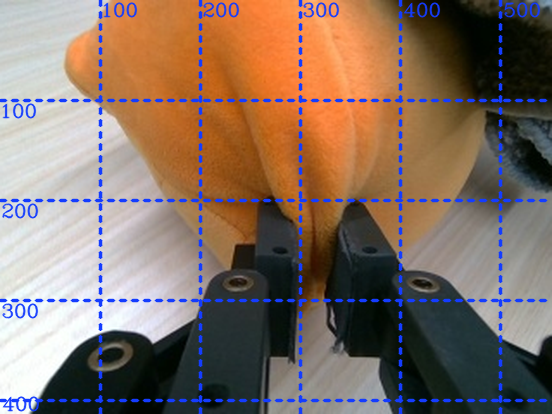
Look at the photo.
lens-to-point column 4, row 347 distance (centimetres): 12.7
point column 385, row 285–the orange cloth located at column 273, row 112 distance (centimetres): 4.3
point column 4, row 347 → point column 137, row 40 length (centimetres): 11.3
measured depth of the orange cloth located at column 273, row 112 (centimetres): 8.1
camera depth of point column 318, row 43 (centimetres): 7.9
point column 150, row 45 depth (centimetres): 8.8
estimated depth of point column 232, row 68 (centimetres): 9.8
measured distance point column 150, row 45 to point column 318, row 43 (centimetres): 4.0
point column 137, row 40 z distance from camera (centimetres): 9.0
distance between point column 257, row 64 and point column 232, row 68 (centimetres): 1.0
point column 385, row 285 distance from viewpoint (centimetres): 7.6
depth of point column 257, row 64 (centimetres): 9.1
